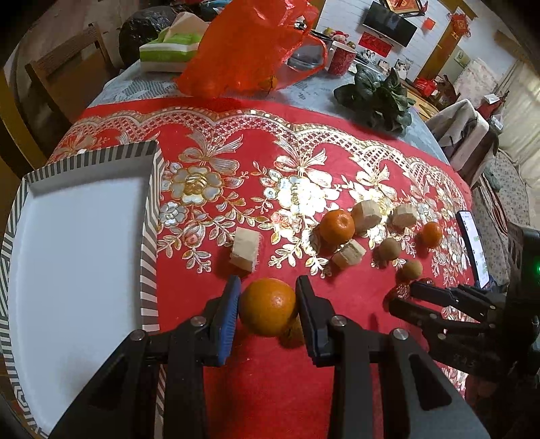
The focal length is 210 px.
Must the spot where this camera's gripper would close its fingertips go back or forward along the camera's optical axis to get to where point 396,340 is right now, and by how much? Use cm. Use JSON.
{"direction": "back", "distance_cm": 7.1}

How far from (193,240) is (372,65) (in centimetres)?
98.9

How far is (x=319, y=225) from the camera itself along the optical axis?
0.19 m

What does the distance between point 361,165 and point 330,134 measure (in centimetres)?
6.5

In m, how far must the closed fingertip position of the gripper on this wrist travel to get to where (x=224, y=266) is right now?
0.05

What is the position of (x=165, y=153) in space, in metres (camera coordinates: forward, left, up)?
(0.204, 0.117, 0.083)

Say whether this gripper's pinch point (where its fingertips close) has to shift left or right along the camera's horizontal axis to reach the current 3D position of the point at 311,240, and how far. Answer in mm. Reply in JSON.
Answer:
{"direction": "right", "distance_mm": 41}

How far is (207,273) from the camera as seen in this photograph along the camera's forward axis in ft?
0.53

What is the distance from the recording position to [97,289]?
0.429ft

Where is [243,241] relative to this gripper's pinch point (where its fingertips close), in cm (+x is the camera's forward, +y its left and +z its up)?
(2.3, 1.8, 2.4)

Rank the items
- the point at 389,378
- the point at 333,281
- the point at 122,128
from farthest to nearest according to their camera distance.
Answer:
1. the point at 122,128
2. the point at 333,281
3. the point at 389,378

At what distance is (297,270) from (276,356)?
0.08 m

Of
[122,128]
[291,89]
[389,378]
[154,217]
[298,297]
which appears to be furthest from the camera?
[291,89]

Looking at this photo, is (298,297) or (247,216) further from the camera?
(247,216)

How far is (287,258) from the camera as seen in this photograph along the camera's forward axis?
18.1 centimetres

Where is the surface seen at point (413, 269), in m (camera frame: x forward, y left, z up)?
(0.184, -0.158, -0.046)

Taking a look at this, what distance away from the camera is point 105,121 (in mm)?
213

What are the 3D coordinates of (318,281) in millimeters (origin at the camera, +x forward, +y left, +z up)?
(177, -44, -48)

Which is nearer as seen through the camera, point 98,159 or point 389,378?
point 389,378

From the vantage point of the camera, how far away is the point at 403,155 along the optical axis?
0.30 metres

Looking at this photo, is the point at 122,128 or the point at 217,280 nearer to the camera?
the point at 217,280

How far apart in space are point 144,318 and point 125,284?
0.05m

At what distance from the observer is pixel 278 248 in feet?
0.60

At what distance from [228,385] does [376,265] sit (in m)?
0.18

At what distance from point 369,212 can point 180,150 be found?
21.3cm

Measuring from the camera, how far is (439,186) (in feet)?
0.97

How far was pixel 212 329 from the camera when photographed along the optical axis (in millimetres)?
73
